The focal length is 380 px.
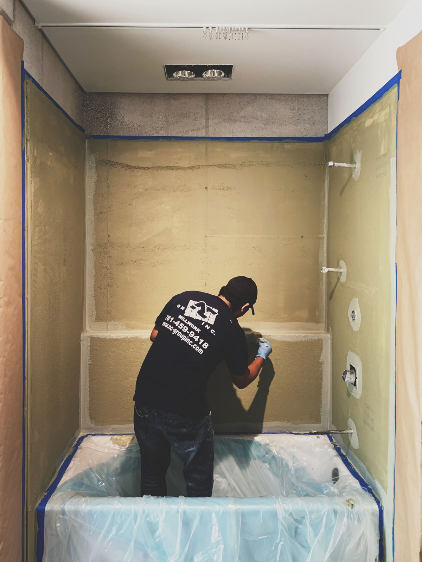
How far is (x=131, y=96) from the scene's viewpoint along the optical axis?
7.53ft

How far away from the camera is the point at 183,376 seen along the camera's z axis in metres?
1.72

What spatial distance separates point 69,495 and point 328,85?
8.17 feet

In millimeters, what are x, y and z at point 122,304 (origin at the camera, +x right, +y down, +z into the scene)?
(-547, 142, 2367)

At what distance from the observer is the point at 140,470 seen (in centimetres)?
198

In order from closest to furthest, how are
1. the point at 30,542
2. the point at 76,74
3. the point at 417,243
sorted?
1. the point at 417,243
2. the point at 30,542
3. the point at 76,74

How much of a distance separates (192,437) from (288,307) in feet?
3.32

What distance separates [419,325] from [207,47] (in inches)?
59.1

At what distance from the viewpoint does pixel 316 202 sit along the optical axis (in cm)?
236

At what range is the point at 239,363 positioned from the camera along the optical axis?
1803 millimetres

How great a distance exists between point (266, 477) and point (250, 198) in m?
1.62

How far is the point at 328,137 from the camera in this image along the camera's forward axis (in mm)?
2305

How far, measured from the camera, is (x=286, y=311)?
2.39 m

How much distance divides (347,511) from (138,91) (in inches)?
94.5

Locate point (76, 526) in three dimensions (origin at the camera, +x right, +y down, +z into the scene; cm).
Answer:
(-57, 103, 161)

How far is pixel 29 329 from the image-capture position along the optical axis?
5.14 ft

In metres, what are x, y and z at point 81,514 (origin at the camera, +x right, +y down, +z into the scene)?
(-0.54, 0.98, 1.61)

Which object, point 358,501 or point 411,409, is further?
point 358,501

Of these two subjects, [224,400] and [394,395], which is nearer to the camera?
[394,395]

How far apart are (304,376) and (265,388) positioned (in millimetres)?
252

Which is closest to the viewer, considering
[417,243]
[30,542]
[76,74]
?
[417,243]

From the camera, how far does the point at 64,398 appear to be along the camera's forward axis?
2.03 meters
